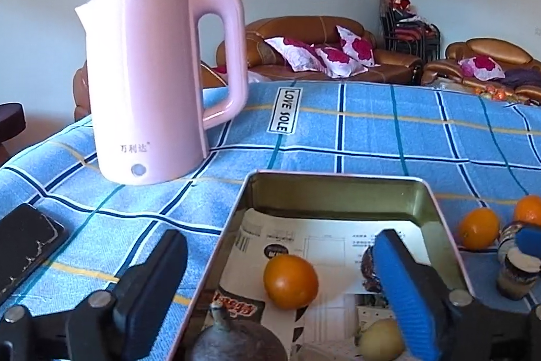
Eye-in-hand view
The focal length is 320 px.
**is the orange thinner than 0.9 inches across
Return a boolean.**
false

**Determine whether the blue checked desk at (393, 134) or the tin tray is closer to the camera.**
The nearer one is the tin tray.

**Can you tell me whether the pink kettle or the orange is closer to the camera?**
Pretty sure it's the orange.

